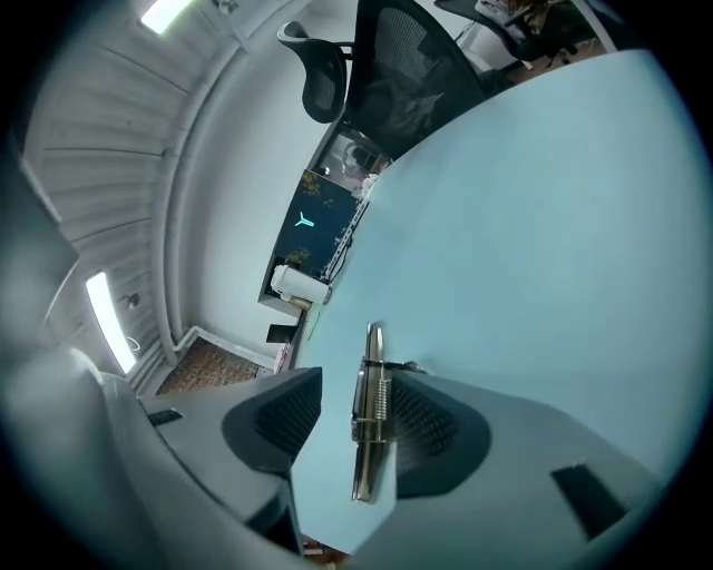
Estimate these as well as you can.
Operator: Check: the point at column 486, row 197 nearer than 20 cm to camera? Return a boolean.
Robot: True
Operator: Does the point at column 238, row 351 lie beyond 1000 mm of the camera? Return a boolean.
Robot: True
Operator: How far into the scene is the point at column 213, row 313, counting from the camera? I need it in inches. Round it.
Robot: It's about 81 in away.
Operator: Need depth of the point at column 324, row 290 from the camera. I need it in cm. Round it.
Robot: 54 cm from the camera.
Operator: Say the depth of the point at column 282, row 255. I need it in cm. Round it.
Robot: Approximately 64 cm.
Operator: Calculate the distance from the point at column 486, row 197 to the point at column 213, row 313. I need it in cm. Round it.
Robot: Roughly 302 cm in a straight line.
